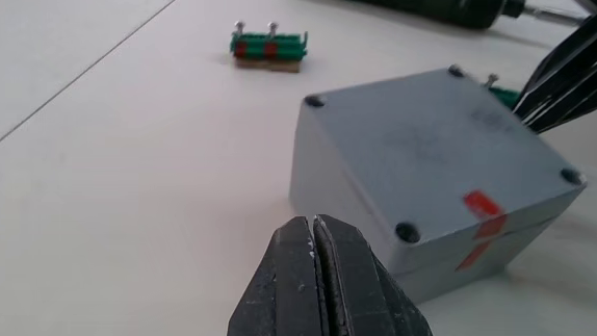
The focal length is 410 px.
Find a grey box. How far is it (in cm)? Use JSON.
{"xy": [422, 155], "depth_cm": 14.3}
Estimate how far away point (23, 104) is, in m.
0.229
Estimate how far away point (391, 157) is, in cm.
13.7
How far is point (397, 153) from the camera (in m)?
0.139
